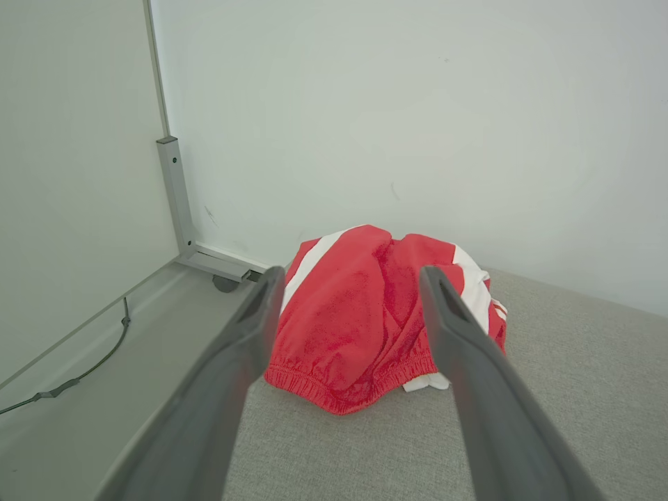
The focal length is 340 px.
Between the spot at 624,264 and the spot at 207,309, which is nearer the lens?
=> the spot at 624,264
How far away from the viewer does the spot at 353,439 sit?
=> ~10.5 inches
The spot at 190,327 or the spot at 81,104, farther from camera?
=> the spot at 190,327
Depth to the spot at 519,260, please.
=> ~23.9 inches
